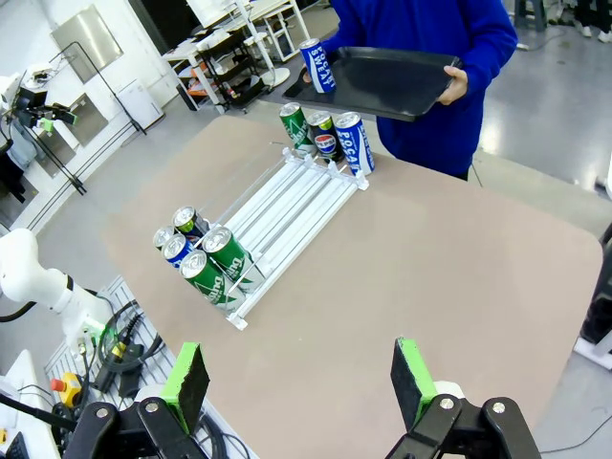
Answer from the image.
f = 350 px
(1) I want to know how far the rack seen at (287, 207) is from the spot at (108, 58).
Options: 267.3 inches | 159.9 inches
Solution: 159.9 inches
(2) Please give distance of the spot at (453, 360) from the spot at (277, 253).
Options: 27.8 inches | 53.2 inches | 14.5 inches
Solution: 14.5 inches
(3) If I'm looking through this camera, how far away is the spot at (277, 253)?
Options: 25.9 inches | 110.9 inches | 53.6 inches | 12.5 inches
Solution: 25.9 inches
